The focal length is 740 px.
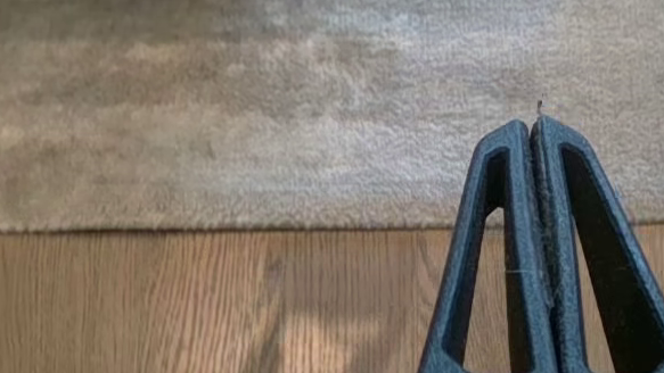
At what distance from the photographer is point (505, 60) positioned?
713 millimetres

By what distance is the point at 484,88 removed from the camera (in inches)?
27.89

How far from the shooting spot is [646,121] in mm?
670

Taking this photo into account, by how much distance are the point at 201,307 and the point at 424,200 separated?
0.226m

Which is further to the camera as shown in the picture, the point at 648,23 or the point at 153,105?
the point at 153,105

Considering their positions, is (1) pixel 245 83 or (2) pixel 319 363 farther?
(1) pixel 245 83

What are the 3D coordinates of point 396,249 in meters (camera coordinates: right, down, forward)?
(0.062, 0.060, 0.689)

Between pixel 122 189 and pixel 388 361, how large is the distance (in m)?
0.300

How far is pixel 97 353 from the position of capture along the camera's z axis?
2.345ft

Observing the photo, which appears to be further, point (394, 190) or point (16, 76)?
point (16, 76)

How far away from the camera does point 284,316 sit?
692 millimetres

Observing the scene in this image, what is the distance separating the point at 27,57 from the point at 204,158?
0.215m

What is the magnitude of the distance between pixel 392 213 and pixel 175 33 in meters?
0.290

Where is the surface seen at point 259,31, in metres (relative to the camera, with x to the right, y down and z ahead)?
(-0.070, -0.157, 0.767)

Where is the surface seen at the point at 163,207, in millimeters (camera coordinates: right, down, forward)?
(-153, 20, 731)

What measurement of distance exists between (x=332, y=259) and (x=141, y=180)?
19.8 centimetres

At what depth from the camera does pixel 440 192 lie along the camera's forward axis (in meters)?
0.689

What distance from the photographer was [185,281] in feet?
2.356

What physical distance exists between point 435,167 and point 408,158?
2.8 cm

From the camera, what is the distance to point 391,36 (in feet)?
2.432

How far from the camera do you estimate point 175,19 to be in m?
0.785
